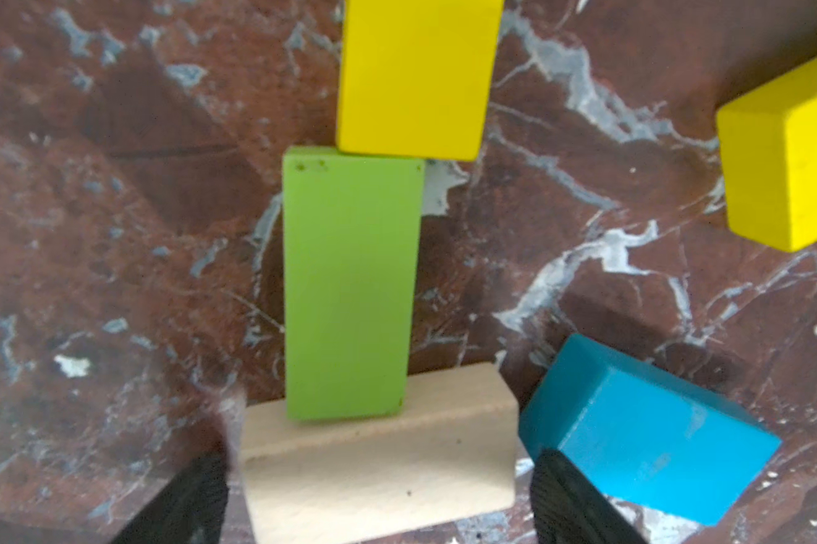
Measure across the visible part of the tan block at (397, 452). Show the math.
Actual size ≈ 5.9 cm
Edge pixels: (242, 488), (516, 426)
Size in the image = sqrt((516 - 242)^2 + (488 - 426)^2) = 281 px
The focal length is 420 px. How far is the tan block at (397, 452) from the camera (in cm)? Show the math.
Depth = focal length * actual size / size in the image = 420 * 5.9 / 281 = 8.8 cm
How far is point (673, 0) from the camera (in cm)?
8.3
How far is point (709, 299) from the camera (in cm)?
10.8
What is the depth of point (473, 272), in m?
0.10
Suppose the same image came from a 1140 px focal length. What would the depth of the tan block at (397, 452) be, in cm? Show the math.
Depth = focal length * actual size / size in the image = 1140 * 5.9 / 281 = 23.9 cm
